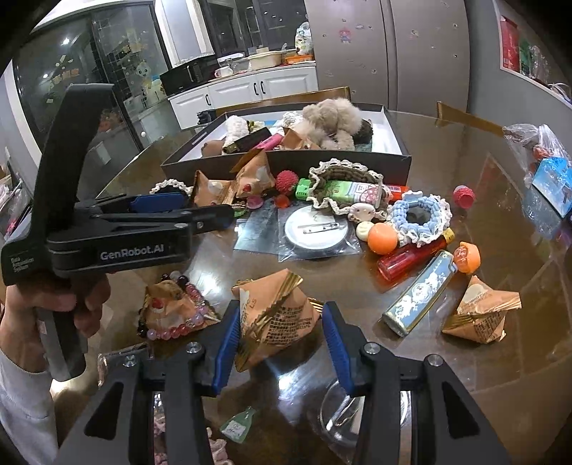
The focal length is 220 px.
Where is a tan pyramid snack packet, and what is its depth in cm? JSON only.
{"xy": [277, 318], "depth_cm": 9.5}
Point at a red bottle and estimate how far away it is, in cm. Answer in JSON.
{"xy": [411, 255], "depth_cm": 14.5}
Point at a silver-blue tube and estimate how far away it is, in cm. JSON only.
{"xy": [418, 296], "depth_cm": 12.3}
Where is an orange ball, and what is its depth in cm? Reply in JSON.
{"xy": [383, 239], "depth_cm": 15.1}
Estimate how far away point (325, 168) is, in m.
0.19
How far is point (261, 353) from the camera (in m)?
0.10
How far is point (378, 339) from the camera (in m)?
0.12
